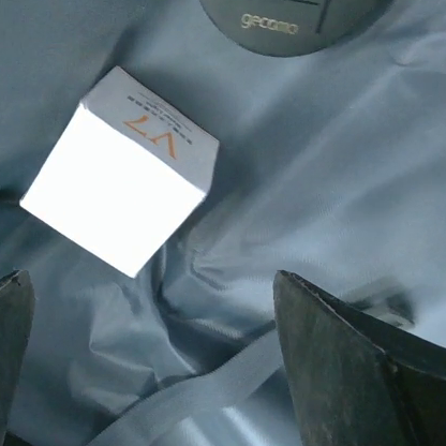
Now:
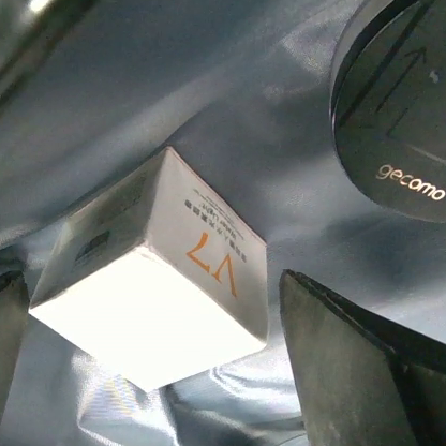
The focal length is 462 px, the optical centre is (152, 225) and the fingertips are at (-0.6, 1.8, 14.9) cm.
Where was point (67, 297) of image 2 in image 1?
[42, 175]
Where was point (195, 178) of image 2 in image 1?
[141, 86]
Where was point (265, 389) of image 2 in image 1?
[238, 280]
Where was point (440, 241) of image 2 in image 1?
[325, 76]
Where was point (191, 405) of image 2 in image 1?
[182, 315]
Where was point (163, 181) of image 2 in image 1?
[105, 80]
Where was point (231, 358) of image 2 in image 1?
[183, 219]
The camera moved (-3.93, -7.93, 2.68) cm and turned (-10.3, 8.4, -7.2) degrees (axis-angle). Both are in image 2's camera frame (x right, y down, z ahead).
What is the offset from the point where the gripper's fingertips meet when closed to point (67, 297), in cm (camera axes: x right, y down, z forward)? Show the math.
Same point in image 1: (42, 175)
Lens distortion: small
Without the rotation = (42, 175) rotated by (10.3, -8.4, 7.2) degrees = (-25, 64)
Parallax in y = 64 - 297 = -233 px
Pixels from centre = 64 - 225 = -161 px
Depth = (focal length · move down - pixels from centre · move ahead) / parallax = (462 · (-7.93) - (-161) · 2.68) / (-233) = (-3663.66 - (-431.48)) / (-233) = -3232.18 / (-233) = 13.9 cm
Right of the camera = (x - centre x) · depth / focal length = (67 - 152) · 13.9 / 462 = -2.6 cm
Down from the camera = (y - centre y) · depth / focal length = (297 - 225) · 13.9 / 462 = 2.2 cm
Offset = (right, down, depth) - fingertips = (-2.6, 2.2, 13.9) - (-0.6, 1.8, 14.9) = (-2.0, 0.4, -1.0) cm
Between the fingers? yes
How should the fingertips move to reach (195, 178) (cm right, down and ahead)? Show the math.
Same point in image 1: (141, 86)
Lens distortion: small
Without the rotation = (141, 86) rotated by (10.3, -8.4, 7.2) degrees = (94, -18)
Parallax in y = -18 - 178 = -196 px
Pixels from centre = -18 - 225 = -243 px
Depth = (focal length · move down - pixels from centre · move ahead) / parallax = (462 · (-7.93) - (-243) · 2.68) / (-196) = (-3663.66 - (-651.24)) / (-196) = -3012.42 / (-196) = 15.4 cm
Right of the camera = (x - centre x) · depth / focal length = (195 - 152) · 15.4 / 462 = 1.4 cm
Down from the camera = (y - centre y) · depth / focal length = (178 - 225) · 15.4 / 462 = -1.6 cm
Offset = (right, down, depth) - fingertips = (1.4, -1.6, 15.4) - (-0.6, 1.8, 14.9) = (2.0, -3.4, 0.5) cm
Between the fingers? no
